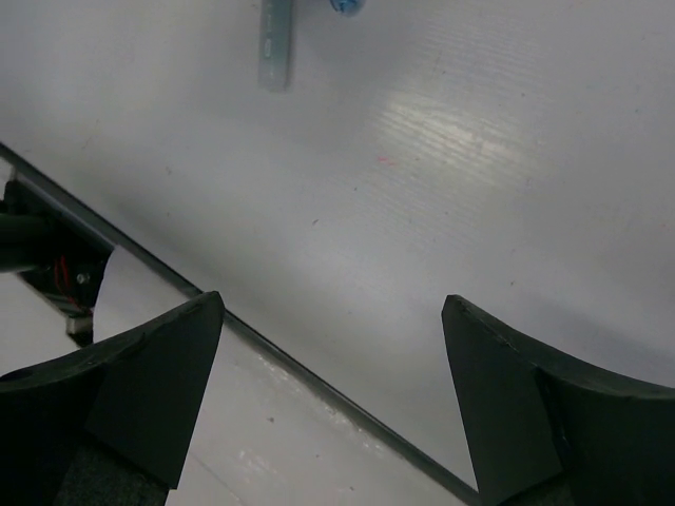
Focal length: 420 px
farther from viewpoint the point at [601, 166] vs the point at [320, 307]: the point at [320, 307]
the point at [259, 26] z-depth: 0.321 m
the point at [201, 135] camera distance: 0.360 m
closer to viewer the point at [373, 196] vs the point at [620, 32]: the point at [620, 32]
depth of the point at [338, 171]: 0.303 m
